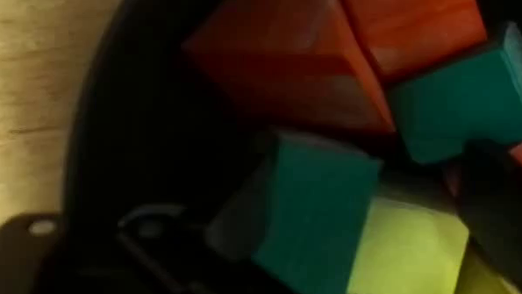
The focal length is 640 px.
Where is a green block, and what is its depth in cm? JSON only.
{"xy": [323, 224], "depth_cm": 15.1}
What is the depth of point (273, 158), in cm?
14.6
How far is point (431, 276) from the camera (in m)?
0.17
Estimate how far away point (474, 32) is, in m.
0.16
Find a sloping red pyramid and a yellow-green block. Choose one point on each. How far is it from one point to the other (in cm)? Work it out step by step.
Sloping red pyramid: at (295, 54), depth ≈ 14.9 cm
Yellow-green block: at (408, 254), depth ≈ 16.6 cm
Difference across the image ≈ 5.8 cm
Depth difference = 16.6 − 14.9 = 1.7 cm
Total distance = √(difference across the image² + depth difference²) = √(5.8² + 1.7²) = 6.0 cm
